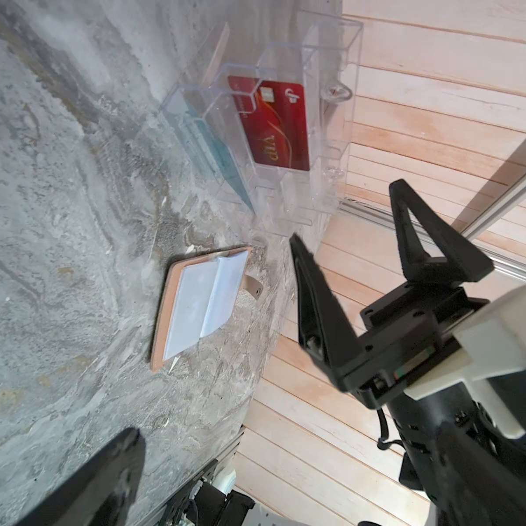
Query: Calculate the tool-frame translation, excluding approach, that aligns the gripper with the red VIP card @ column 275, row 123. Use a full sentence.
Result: Move the gripper 9 millimeters to the left and 79 millimeters up.
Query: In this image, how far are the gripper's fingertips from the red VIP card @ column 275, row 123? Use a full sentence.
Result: The red VIP card @ column 275, row 123 sits 201 millimeters from the gripper's fingertips.
